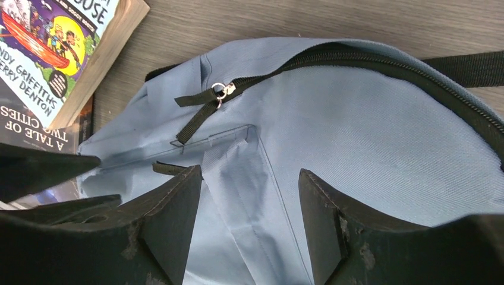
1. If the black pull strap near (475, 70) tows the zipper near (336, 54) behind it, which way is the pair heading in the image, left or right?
right
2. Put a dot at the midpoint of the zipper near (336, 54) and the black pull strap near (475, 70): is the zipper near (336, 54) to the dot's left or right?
left
